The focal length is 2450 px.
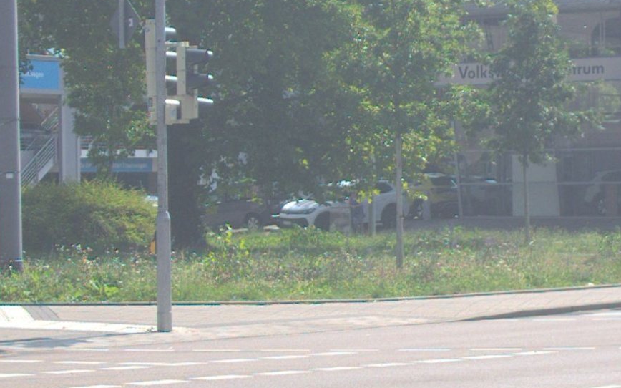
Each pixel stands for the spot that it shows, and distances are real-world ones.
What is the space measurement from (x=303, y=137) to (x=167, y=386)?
119 feet

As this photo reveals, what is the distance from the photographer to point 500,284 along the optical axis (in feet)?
109

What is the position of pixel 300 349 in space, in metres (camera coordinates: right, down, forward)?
(-0.09, 1.45, 22.97)

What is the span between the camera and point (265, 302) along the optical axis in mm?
30033

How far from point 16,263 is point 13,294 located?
142 centimetres

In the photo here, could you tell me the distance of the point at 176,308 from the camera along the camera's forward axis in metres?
29.0

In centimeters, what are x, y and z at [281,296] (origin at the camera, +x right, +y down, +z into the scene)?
(-37, 128, 3096)

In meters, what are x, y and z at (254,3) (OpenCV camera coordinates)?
(-1.13, -3.78, 49.22)

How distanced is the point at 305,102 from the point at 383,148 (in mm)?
2194

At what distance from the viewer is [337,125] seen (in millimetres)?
55509

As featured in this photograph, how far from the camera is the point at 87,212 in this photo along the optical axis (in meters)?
57.3

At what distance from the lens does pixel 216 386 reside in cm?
1813

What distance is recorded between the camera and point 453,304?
3045 centimetres

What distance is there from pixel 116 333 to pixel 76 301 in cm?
369

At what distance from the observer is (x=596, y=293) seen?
106 feet

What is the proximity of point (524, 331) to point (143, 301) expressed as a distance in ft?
19.8

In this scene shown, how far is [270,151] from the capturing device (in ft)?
177
